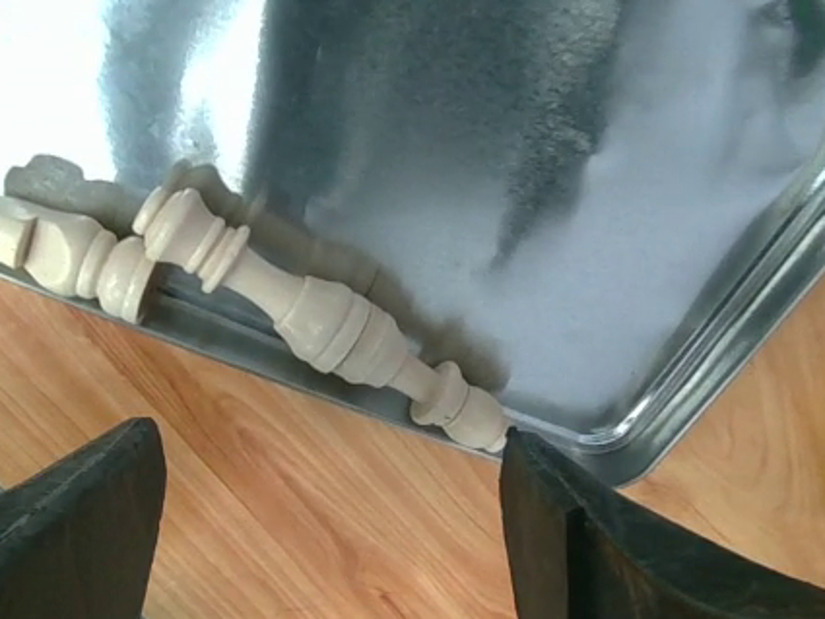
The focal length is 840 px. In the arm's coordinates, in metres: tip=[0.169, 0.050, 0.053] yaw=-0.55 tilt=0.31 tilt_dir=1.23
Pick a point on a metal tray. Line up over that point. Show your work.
Metal tray: at (577, 96)
Spot straight below the gripper: (340, 368)
Gap right in the picture: about 0.044 m
Gap up in the picture: about 0.051 m
Picture right, in the arm's axes = (cos(yaw), sin(yaw)) = (cos(-0.55), sin(-0.55)) = (0.853, -0.523)
Picture up, in the arm's axes = (-sin(yaw), cos(yaw)) = (0.523, 0.853)
Move = gap right * picture right + gap up * picture up = 0.044 * (0.853, -0.523) + 0.051 * (0.523, 0.853) = (0.064, 0.020) m
Target = tip + move = (0.169, 0.050) + (0.064, 0.020) = (0.233, 0.070) m
Distance to move = sqrt(0.064^2 + 0.020^2) = 0.067 m
Lined up before moving (within 0.02 m)? 0.067 >= 0.02, so no
